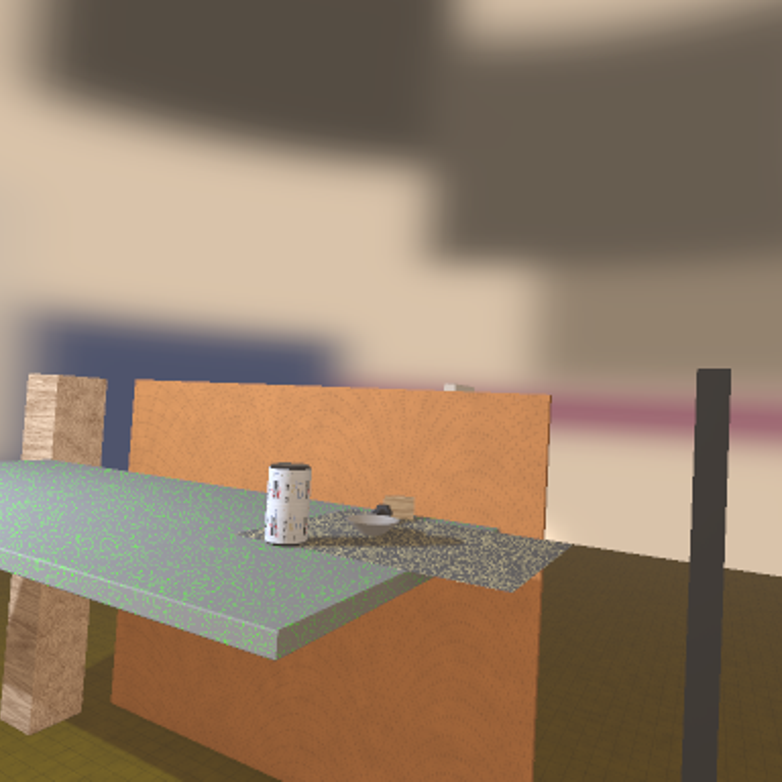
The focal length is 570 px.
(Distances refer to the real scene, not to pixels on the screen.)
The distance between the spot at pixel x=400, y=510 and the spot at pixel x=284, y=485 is 34.5 cm.
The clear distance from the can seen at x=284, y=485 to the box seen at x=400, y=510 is 25.6 cm.
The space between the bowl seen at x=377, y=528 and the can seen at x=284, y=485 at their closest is 8.5 cm.
